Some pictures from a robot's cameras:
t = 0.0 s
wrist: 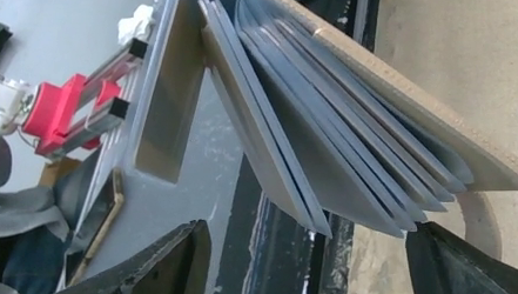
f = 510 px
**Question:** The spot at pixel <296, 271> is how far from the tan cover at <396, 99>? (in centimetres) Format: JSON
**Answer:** {"result_cm": 26.5}

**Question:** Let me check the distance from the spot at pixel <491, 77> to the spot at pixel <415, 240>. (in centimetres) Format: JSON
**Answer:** {"result_cm": 16.3}

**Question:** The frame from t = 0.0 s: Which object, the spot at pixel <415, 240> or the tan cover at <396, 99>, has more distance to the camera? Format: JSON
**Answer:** {"result": "spot at pixel <415, 240>"}

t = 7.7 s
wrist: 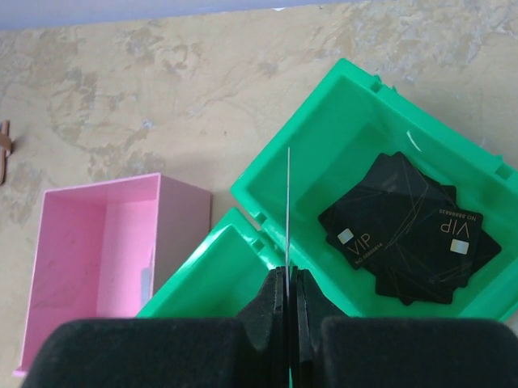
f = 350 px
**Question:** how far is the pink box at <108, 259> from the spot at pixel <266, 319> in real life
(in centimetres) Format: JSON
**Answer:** {"result_cm": 36.0}

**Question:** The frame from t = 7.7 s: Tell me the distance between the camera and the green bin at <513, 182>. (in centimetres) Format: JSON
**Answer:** {"result_cm": 16.6}

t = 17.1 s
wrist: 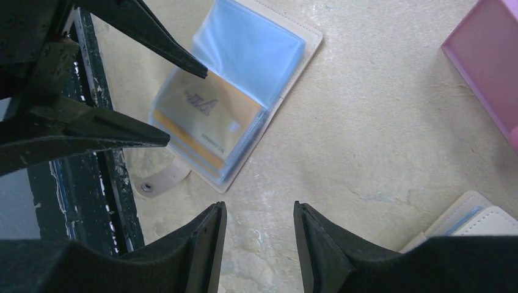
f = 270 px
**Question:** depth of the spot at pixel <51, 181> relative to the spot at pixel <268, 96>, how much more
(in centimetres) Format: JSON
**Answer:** {"result_cm": 9.9}

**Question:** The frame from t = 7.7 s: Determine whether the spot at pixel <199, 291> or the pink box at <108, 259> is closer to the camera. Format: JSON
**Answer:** {"result": "spot at pixel <199, 291>"}

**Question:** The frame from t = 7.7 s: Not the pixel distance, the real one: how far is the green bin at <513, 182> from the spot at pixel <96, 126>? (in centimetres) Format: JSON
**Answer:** {"result_cm": 46.0}

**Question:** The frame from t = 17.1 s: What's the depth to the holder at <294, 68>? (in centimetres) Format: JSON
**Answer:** {"result_cm": 20.7}

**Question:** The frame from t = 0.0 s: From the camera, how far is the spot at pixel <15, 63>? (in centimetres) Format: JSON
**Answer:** {"result_cm": 288.1}

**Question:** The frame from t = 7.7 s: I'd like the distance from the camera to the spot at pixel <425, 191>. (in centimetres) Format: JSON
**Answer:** {"result_cm": 25.1}

